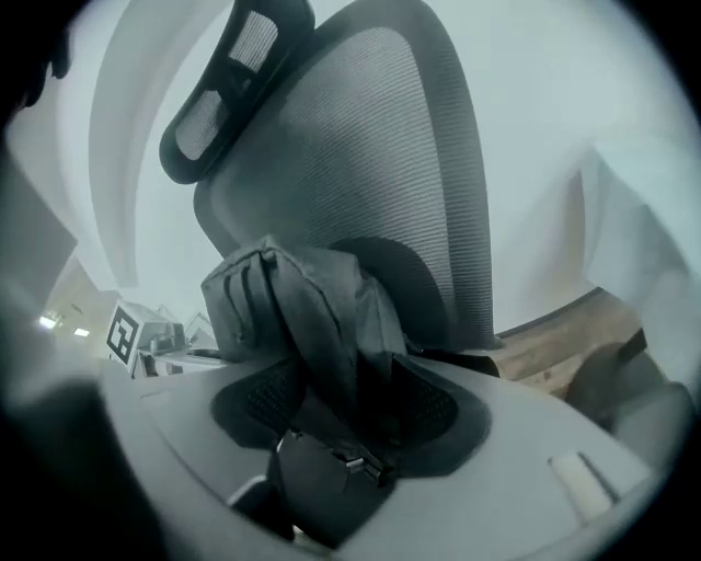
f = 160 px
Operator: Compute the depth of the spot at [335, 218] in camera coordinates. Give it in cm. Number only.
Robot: 20.4
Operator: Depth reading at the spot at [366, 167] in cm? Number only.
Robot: 15.4
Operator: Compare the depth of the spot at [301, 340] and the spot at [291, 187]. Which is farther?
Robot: spot at [291, 187]
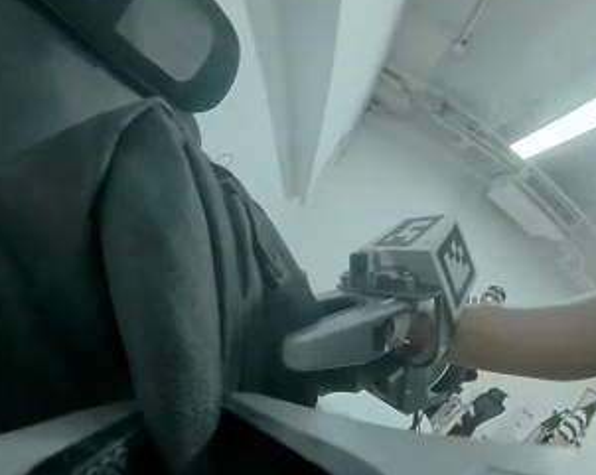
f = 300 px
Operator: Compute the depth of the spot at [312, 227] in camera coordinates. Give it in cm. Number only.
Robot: 412.9
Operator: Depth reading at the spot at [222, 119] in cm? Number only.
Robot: 84.7
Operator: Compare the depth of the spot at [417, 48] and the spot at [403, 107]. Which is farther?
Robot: spot at [403, 107]
